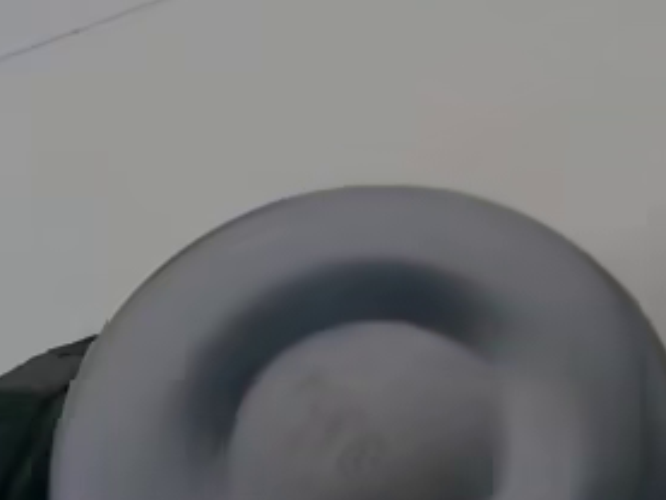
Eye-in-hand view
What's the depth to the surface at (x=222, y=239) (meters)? About 0.074 metres
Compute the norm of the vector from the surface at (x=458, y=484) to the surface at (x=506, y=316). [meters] About 0.013 metres
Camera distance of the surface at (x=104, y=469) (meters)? About 0.064 metres
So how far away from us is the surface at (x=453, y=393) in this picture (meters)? About 0.064 metres
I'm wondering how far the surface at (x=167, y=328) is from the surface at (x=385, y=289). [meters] About 0.016 metres
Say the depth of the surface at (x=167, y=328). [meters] About 0.069 metres
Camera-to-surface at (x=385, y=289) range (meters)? About 0.068 metres
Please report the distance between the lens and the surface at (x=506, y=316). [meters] About 0.066 metres
